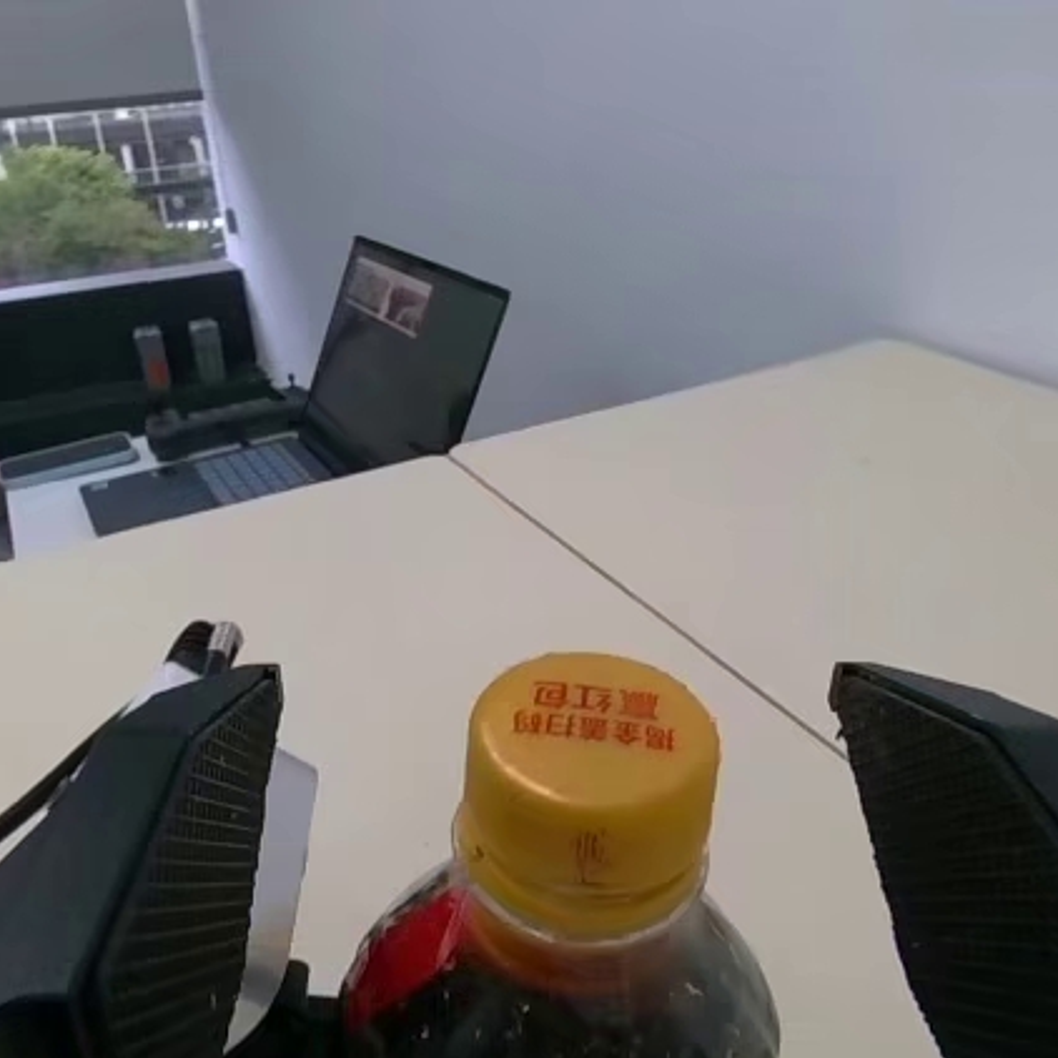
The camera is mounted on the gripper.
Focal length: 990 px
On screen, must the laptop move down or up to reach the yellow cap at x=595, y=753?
Down.
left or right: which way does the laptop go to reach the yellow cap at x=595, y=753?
Right.
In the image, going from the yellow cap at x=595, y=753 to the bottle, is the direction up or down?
Down.
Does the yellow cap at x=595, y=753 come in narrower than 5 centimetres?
Yes.
